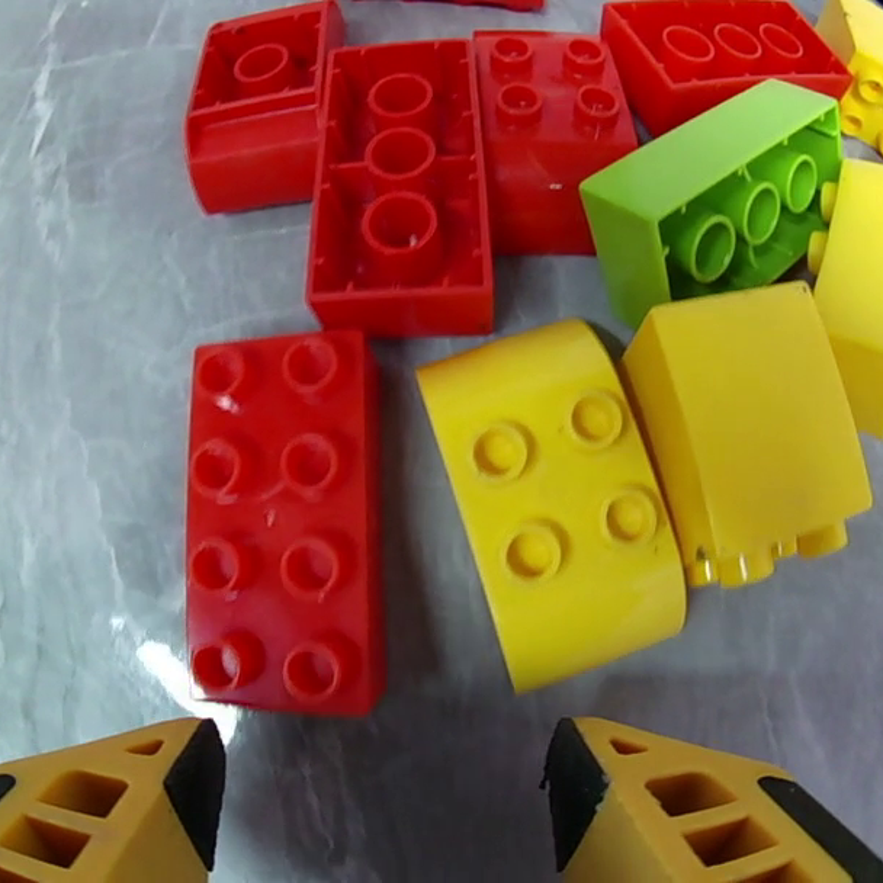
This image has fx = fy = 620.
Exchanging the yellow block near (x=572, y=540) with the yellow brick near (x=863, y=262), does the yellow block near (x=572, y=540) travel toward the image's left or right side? right
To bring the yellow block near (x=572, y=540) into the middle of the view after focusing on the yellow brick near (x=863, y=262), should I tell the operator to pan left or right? left
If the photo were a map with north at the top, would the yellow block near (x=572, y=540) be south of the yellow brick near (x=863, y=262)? yes
